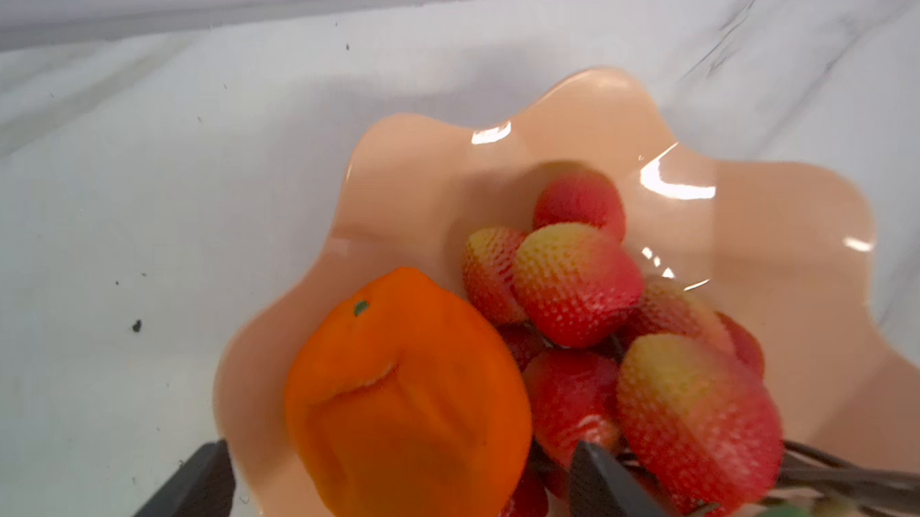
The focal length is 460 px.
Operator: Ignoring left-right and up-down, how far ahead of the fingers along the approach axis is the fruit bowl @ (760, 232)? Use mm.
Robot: The fruit bowl @ (760, 232): 103 millimetres.
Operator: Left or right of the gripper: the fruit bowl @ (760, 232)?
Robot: Pretty sure it's right.
